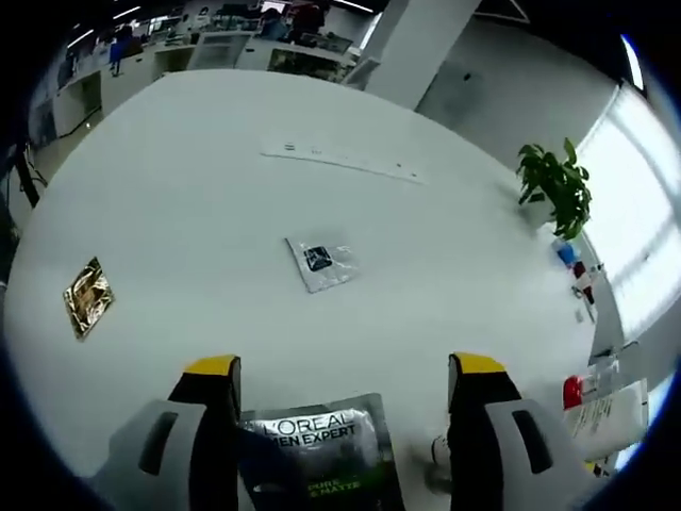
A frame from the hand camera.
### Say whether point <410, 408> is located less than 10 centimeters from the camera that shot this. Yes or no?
No.

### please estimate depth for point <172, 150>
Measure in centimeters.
22.7 centimeters.

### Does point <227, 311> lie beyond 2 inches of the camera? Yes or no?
Yes.

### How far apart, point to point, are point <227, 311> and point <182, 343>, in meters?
0.047 meters.

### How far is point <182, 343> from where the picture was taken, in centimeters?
12.7 centimeters.

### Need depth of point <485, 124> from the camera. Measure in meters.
1.928 meters.

